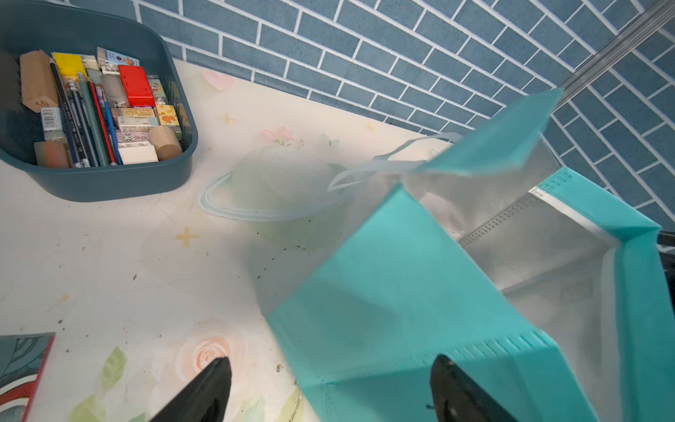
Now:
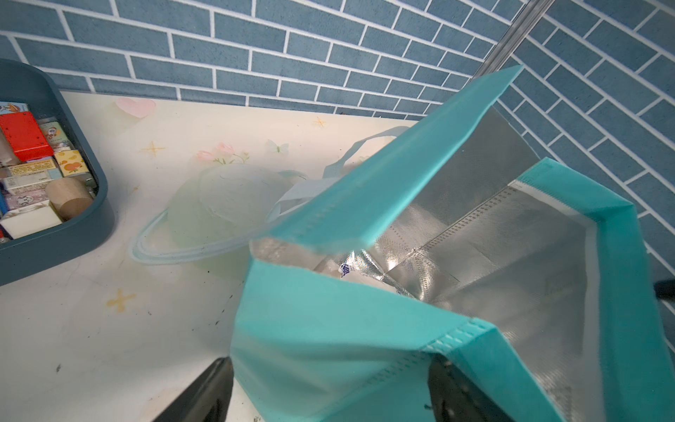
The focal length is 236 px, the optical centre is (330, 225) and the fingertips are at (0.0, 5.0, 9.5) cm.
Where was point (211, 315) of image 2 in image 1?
[254, 269]
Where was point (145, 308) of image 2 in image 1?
[204, 249]
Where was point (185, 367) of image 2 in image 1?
[228, 306]
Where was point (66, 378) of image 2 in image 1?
[139, 286]
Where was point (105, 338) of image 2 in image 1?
[171, 264]
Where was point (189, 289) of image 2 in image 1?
[240, 243]
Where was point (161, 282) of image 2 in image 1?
[219, 232]
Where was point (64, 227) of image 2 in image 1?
[160, 165]
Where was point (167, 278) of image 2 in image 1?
[224, 229]
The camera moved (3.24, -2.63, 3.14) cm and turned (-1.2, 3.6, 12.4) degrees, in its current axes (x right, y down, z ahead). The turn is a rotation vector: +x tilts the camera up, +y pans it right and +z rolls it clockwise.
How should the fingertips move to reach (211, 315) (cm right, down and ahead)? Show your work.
Match in image 1: (254, 269)
Lens distortion: small
Corrected for the turn = (254, 269) rotated by (1.2, -3.6, -12.4) degrees = (249, 282)
Shift in x = 249 − 211 = 38 px
Pixels from centre = 249 − 330 = -81 px
Depth = (focal length × move right − pixels from centre × move ahead) / shift = (236 × 3.24 − (-81) × 3.14) / 38 = (764.64 − (-254.34)) / 38 = 1018.98 / 38 = 26.8 cm
Right of the camera ≈ -13.4 cm
Down from the camera ≈ 9.4 cm
Offset = (right, down, depth) − fingertips = (-13.4, 9.4, 26.8) − (0.0, 5.0, 9.5) = (-13.4, 4.4, 17.3) cm
Would the fingertips close on that exact spot? no
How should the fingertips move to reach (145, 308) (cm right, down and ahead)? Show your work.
Match in image 1: (204, 249)
Lens distortion: small
Corrected for the turn = (204, 249) rotated by (1.2, -3.6, -12.4) degrees = (193, 274)
Shift in x = 193 − 145 = 48 px
Pixels from centre = 193 − 330 = -137 px
Depth = (focal length × move right − pixels from centre × move ahead) / shift = (236 × 3.24 − (-137) × 3.14) / 48 = (764.64 − (-430.18)) / 48 = 1194.82 / 48 = 24.9 cm
Right of the camera ≈ -19.4 cm
Down from the camera ≈ 8.2 cm
Offset = (right, down, depth) − fingertips = (-19.4, 8.2, 24.9) − (0.0, 5.0, 9.5) = (-19.4, 3.2, 15.4) cm
Would the fingertips close on that exact spot? no
